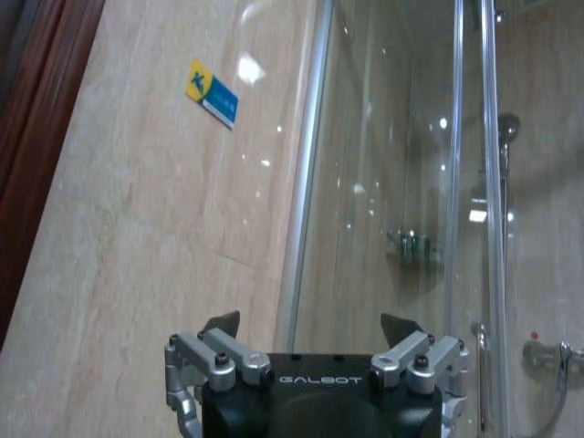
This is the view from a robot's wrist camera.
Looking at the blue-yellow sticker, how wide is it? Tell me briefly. Looks like 5.8 cm.
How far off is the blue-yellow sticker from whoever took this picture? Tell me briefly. Estimated at 59.2 cm.
